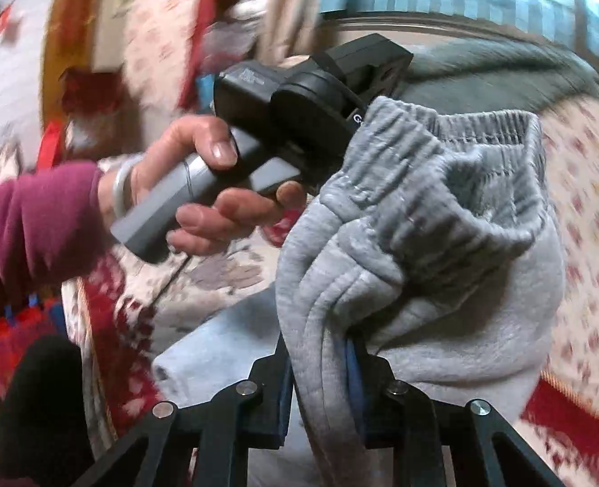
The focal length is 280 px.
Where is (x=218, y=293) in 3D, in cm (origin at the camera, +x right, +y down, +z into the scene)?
(-12.6, 7.5, 40.7)

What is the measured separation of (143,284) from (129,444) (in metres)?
0.421

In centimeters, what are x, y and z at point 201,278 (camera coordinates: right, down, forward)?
(-16.4, 5.7, 43.8)

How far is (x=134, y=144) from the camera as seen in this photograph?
1.286 meters

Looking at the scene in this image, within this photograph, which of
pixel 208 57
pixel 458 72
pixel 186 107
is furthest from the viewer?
pixel 186 107

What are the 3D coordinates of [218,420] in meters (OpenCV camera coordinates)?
(-0.021, 0.045, 0.058)

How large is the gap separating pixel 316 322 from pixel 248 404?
0.038 meters

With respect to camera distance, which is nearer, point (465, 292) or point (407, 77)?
point (465, 292)

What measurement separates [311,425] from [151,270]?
1.472 feet

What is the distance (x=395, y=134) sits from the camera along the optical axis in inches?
3.35

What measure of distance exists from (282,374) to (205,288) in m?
0.363

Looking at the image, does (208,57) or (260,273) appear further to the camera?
(208,57)

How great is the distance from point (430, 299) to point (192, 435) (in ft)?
0.300

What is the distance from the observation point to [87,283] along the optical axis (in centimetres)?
37.7

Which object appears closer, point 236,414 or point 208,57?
point 236,414

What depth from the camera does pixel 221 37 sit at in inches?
27.90

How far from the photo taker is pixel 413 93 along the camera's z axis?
0.477 m

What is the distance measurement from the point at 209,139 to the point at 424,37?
3.269 ft

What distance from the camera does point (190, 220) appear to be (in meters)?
0.153

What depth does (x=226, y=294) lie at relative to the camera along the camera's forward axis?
1.342 feet

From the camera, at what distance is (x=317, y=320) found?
3.66 inches

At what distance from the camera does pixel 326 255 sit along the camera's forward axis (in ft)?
0.313

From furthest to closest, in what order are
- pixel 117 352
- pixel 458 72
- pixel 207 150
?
pixel 458 72, pixel 117 352, pixel 207 150
